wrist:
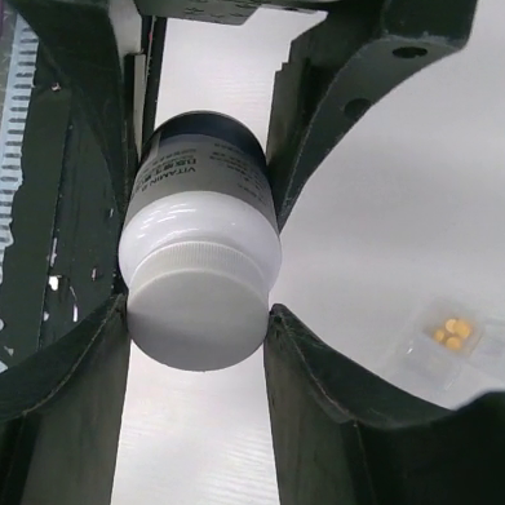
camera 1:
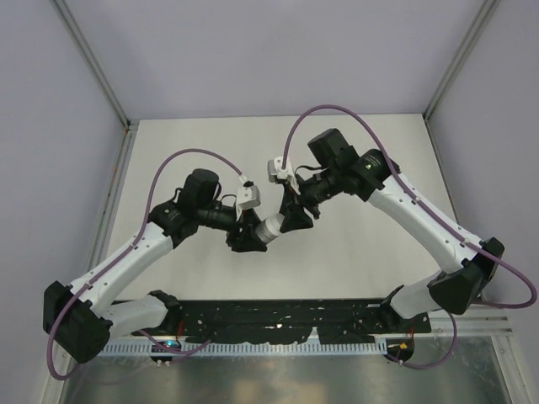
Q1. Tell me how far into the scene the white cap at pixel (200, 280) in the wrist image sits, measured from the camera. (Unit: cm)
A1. 12.9

